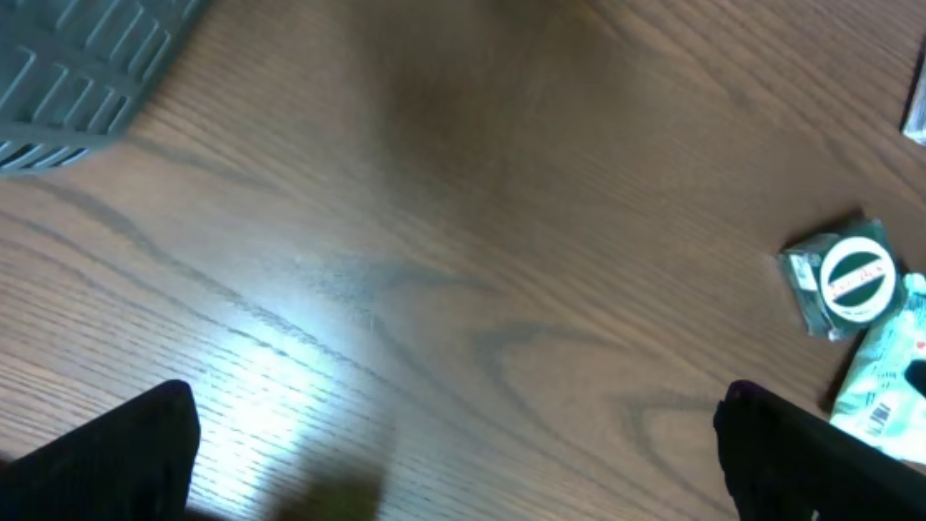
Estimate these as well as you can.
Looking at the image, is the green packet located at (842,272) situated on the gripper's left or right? From the hand's current position, the green packet located at (842,272) is to the right.
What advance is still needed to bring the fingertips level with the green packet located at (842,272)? Looking down the gripper's axis, the fingertips are behind the green packet located at (842,272) by 9.1in.
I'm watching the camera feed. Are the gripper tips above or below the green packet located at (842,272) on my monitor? In the photo, the gripper tips are below the green packet located at (842,272).
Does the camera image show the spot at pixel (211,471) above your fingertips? No.
